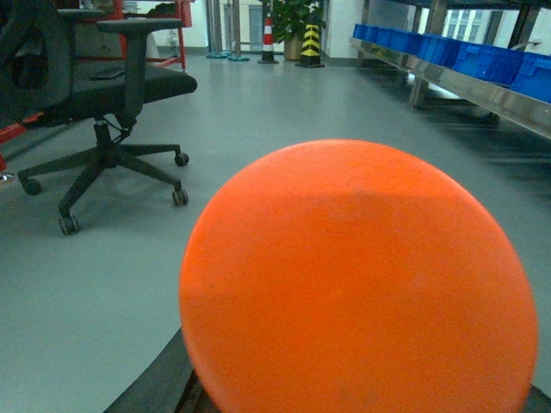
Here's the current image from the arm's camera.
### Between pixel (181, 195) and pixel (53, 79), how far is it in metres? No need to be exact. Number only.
0.51

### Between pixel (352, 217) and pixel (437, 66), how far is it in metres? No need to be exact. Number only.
2.24

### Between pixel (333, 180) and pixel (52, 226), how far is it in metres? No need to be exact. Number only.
1.32

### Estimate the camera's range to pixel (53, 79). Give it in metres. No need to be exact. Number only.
0.94

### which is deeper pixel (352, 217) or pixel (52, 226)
pixel (52, 226)

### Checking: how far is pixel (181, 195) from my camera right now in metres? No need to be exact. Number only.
1.26

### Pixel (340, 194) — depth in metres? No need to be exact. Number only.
0.08

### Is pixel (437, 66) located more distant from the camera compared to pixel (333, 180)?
Yep

